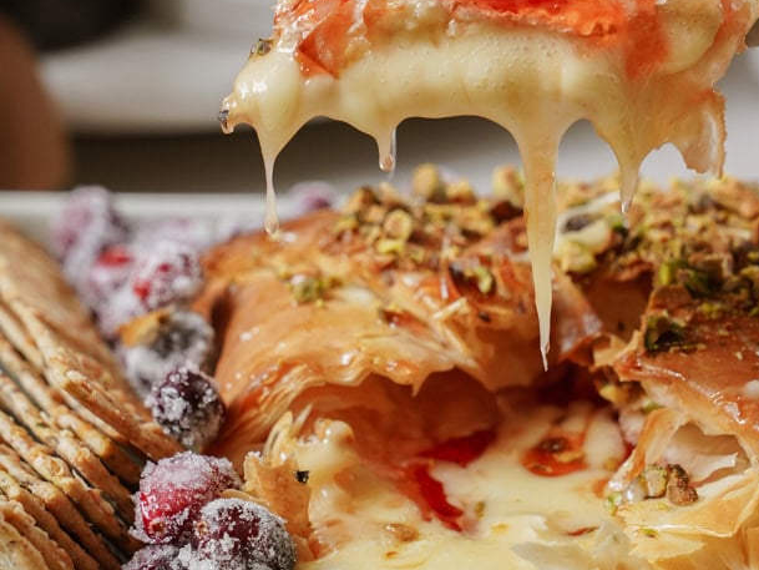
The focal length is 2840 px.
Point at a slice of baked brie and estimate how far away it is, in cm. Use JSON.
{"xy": [504, 35], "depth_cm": 45.0}
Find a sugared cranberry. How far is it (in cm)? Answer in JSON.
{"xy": [239, 549], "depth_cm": 43.8}
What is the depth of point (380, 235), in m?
0.505
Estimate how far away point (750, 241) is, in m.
0.494
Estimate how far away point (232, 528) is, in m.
0.439
